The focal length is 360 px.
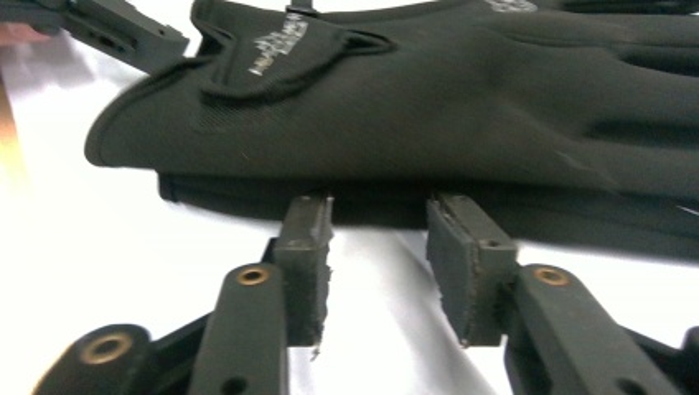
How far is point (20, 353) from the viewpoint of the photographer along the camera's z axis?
113 mm

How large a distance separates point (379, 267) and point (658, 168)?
0.273ft

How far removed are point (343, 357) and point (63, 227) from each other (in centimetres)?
11.5

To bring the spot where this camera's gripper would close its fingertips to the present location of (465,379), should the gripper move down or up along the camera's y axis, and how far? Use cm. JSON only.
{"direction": "down", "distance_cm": 4.4}

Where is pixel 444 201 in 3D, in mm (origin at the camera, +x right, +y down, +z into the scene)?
(25, 1, 93)

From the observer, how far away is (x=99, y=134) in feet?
0.350

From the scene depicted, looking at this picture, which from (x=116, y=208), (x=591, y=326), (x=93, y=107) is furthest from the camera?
(x=93, y=107)

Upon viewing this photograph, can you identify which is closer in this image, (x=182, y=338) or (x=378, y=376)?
(x=182, y=338)

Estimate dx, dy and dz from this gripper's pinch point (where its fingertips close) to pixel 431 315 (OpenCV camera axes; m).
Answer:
(0.018, 0.032, 0.004)

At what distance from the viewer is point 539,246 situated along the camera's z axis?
0.114 meters

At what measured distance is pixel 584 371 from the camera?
0.156ft

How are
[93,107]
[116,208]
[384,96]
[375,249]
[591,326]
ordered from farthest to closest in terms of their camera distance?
[93,107] → [116,208] → [375,249] → [384,96] → [591,326]

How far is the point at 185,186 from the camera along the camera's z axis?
0.119 m

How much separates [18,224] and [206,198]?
79mm

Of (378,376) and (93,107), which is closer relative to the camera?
(378,376)

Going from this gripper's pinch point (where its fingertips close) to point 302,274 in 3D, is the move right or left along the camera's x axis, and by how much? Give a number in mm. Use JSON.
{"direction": "left", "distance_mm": 18}

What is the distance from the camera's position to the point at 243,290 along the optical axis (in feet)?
0.210

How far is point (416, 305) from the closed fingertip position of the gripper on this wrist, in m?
0.033

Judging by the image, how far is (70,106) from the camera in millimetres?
165

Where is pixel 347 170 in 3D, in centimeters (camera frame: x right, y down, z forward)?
(0.0, -0.7, 9.5)

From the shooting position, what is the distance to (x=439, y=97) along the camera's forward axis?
0.304 ft

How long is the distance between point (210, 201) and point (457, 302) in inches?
3.38

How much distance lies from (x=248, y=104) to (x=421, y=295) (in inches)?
3.09

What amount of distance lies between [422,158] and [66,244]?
0.132m

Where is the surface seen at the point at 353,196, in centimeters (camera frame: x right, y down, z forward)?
(0.2, 0.0, 11.4)

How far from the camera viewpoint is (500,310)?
7.3 cm

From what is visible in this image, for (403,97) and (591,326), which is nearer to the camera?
(591,326)
